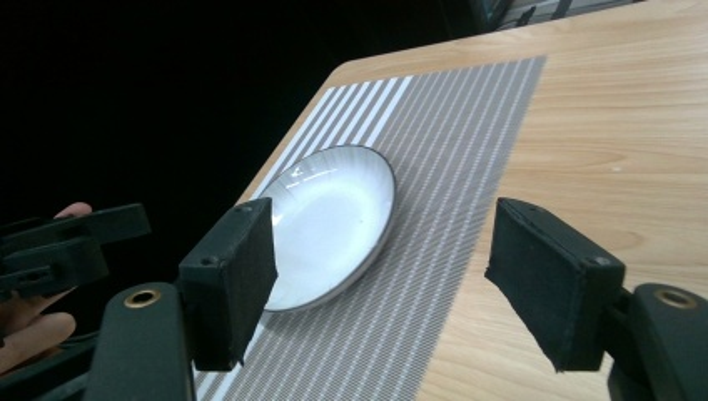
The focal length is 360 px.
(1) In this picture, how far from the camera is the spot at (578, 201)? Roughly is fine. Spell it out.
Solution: ten inches
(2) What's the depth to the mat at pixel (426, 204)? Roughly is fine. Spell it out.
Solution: twelve inches
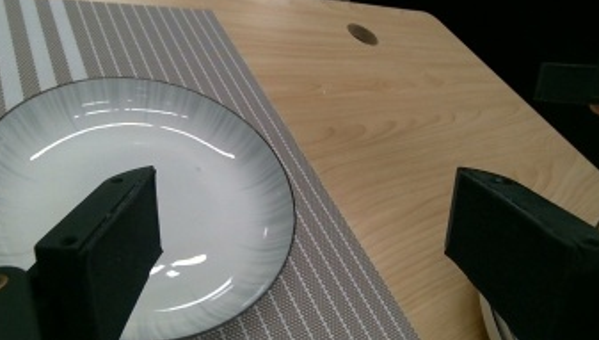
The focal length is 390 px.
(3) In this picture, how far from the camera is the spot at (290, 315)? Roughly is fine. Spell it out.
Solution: nine inches
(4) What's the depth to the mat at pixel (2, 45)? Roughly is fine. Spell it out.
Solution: eleven inches
